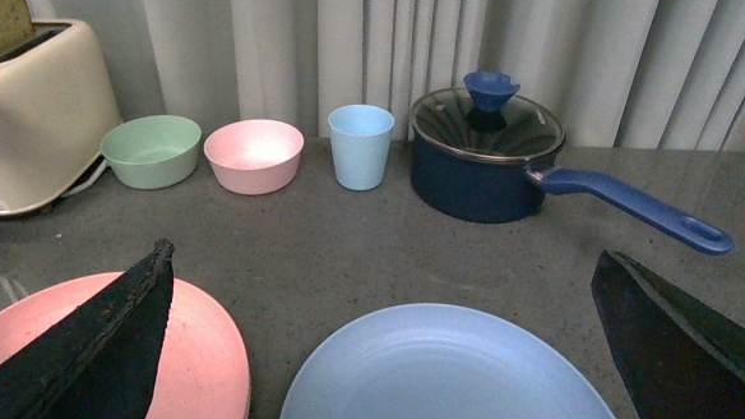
The camera sees the lidded blue pot near (484, 164) at a depth of 0.51 metres.
Taken left-right from the claw, the lidded blue pot near (484, 164) is located 0.14 metres to the right.
